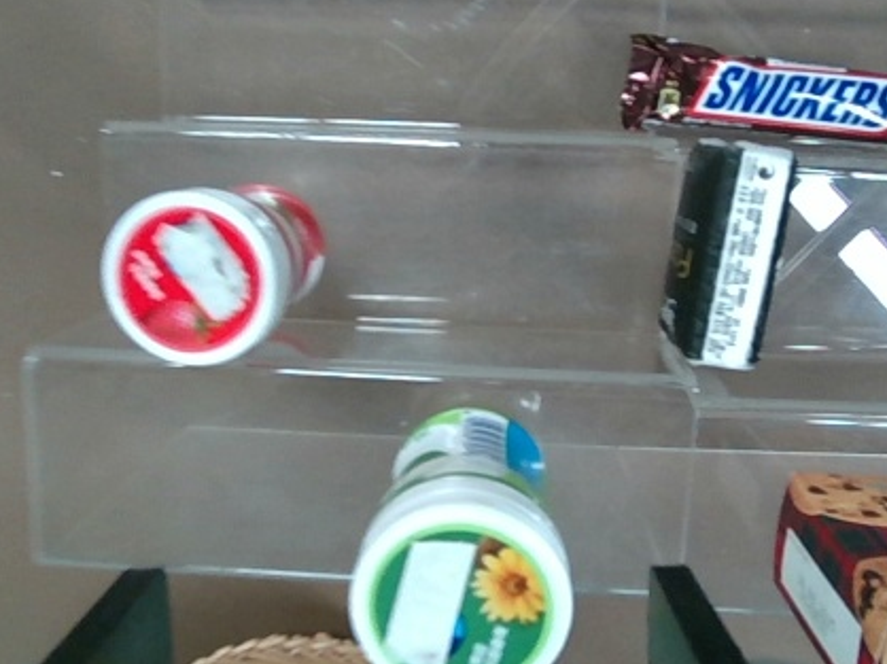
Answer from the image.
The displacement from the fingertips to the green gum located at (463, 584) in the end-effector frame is 0.9 centimeters right, 2.2 centimeters down and 3.9 centimeters forward.
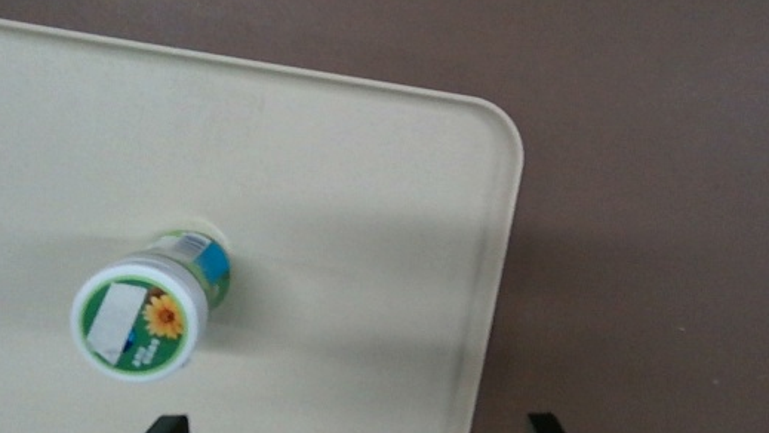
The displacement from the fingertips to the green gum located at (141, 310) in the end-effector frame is 10.0 centimeters left, 0.4 centimeters up and 8.9 centimeters forward.
